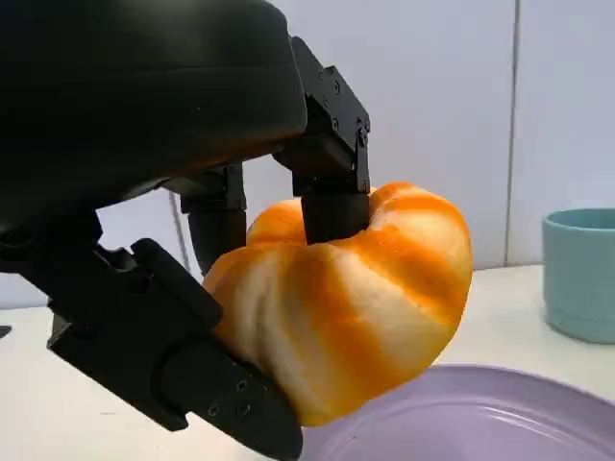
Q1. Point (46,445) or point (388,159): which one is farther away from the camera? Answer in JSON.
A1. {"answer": "point (388,159)"}

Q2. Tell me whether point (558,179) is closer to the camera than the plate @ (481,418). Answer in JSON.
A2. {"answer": false}

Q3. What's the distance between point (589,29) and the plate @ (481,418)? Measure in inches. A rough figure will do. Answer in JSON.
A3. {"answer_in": 15}

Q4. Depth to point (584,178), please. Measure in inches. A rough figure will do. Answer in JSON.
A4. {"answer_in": 17}

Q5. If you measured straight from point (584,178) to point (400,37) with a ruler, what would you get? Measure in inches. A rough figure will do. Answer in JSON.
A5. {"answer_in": 10}

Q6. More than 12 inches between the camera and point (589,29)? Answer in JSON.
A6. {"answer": true}

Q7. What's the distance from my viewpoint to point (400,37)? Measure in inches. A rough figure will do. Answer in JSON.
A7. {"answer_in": 15}

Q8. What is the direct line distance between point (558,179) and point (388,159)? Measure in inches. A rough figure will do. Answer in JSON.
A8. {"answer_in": 8}

